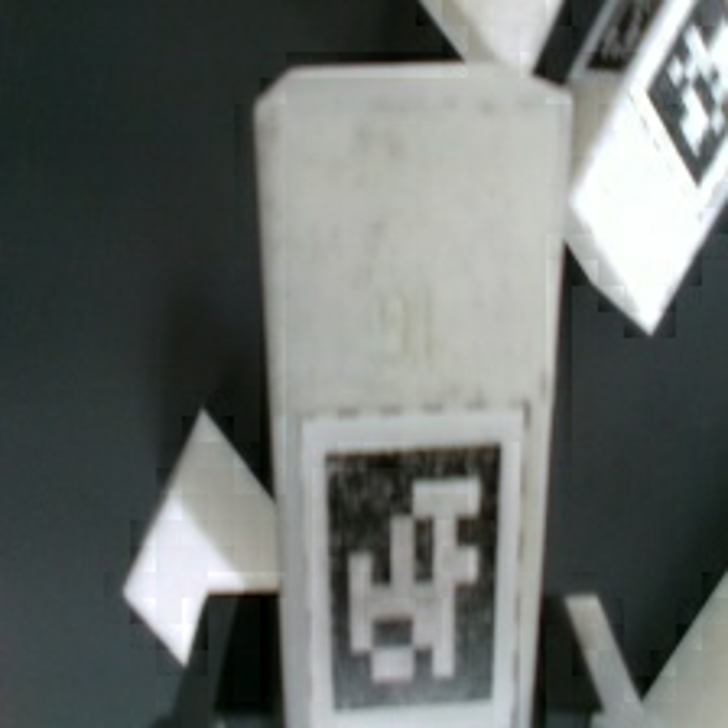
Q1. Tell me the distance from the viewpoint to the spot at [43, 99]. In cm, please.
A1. 13.4 cm.

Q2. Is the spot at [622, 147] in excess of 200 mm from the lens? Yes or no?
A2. No.

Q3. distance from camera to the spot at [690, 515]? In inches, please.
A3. 6.6 in.

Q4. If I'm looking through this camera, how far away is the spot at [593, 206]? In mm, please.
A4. 119 mm.

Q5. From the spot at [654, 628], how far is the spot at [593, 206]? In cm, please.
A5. 10.0 cm.

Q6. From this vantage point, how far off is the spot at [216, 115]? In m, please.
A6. 0.137 m.

